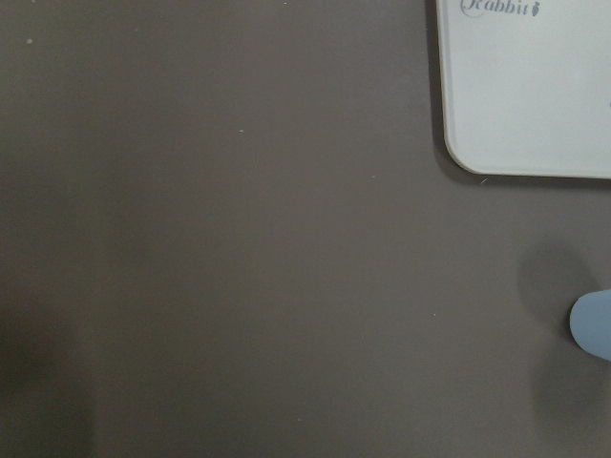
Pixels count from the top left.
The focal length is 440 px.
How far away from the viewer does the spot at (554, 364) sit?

~39.9 cm

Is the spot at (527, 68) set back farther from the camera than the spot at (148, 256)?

yes

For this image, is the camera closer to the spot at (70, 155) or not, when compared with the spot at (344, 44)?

yes

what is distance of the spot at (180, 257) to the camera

~34.9 cm

